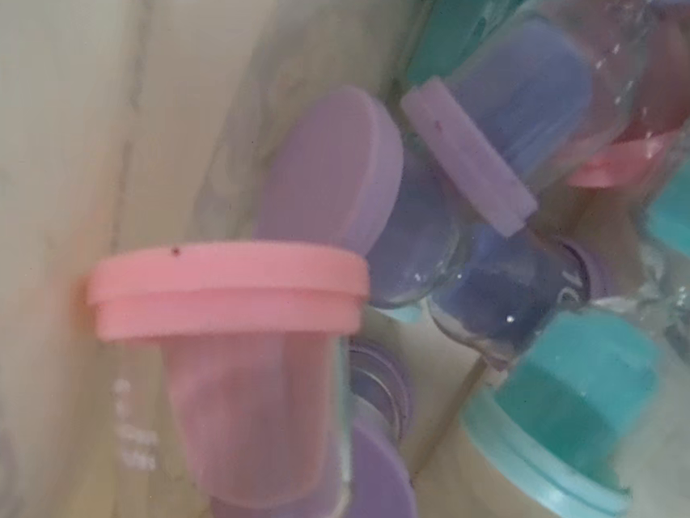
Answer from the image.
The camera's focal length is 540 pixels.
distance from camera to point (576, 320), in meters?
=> about 0.164 m
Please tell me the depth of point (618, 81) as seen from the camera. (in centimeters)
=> about 15.2 cm
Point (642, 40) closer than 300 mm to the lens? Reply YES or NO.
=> YES
